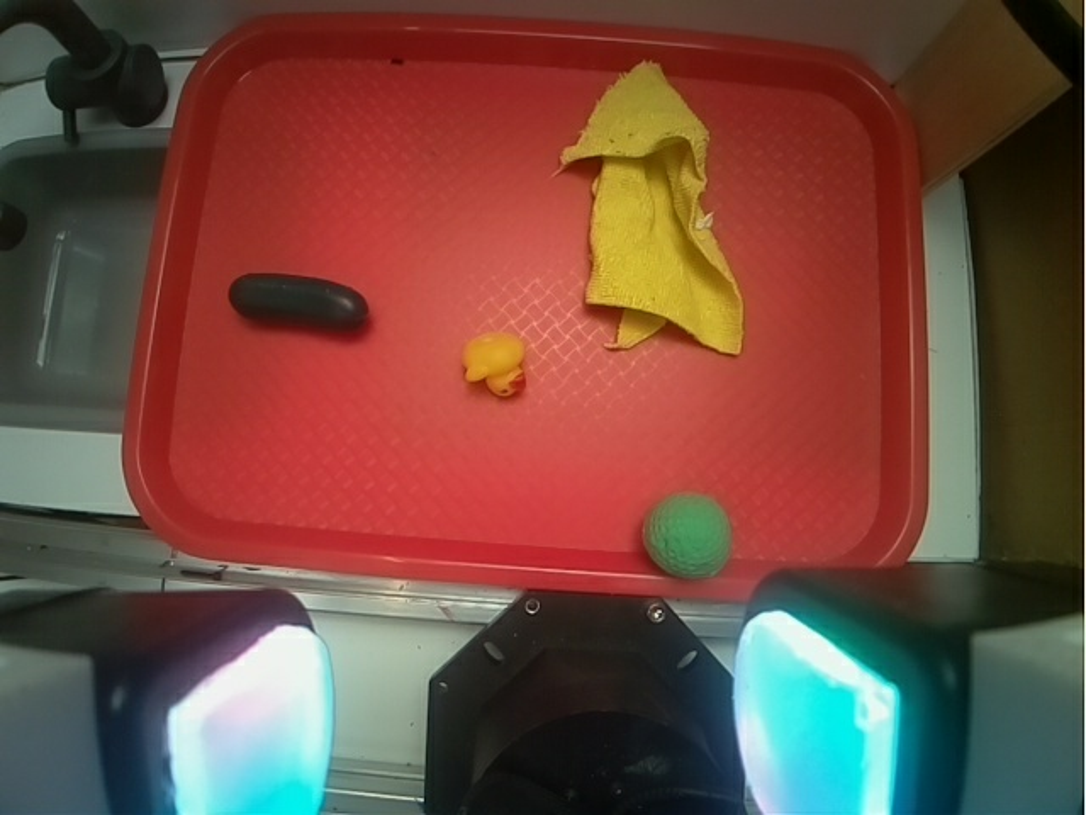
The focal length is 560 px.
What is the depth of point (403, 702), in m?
0.289
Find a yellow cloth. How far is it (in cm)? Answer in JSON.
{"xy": [659, 221], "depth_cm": 30.3}
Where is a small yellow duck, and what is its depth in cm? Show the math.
Position in the image: (494, 362)
Opposite edges: (493, 333), (493, 393)
Apparent span = 393 - 333 = 60 px
True span ~ 3.1 cm
Depth = focal length * true span / apparent span = 560 * 3.1 / 60 = 28.9 cm
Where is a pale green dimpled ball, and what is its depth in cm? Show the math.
Position in the image: (688, 535)
Opposite edges: (643, 536), (732, 536)
Apparent span = 732 - 643 = 89 px
True span ~ 4.2 cm
Depth = focal length * true span / apparent span = 560 * 4.2 / 89 = 26.4 cm
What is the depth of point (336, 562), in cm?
28.1
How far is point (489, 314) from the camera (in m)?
0.302
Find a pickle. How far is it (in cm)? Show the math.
Position in the image: (299, 303)
Opposite edges: (230, 293), (369, 311)
Apparent span = sqrt((369 - 230)**2 + (311 - 293)**2) = 140 px
True span ~ 7.6 cm
Depth = focal length * true span / apparent span = 560 * 7.6 / 140 = 30.4 cm
